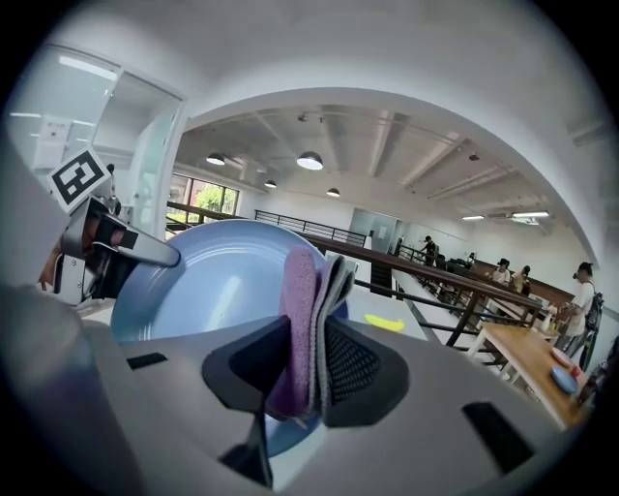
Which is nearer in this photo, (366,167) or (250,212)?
(366,167)

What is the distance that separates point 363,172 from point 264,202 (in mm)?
4777

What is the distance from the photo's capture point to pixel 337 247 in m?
0.978

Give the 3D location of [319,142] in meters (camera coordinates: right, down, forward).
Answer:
(0.291, -3.199, 3.988)

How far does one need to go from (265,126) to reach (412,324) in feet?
16.444

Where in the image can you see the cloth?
[307,325]

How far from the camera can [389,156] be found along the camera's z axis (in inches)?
155.21

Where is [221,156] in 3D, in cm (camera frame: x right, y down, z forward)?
(-245.0, -248.3, 332.2)

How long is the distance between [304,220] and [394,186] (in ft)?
13.937

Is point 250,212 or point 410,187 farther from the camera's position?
point 250,212

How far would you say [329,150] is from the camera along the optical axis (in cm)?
435.6

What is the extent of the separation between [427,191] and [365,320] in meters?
6.655

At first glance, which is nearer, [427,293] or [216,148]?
[427,293]

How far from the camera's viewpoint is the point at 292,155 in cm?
501.2

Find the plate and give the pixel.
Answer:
(208, 281)

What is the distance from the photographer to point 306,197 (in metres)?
6.451

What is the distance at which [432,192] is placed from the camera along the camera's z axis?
4.598m

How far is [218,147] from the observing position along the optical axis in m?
4.114

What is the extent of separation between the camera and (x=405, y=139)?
286.2 centimetres
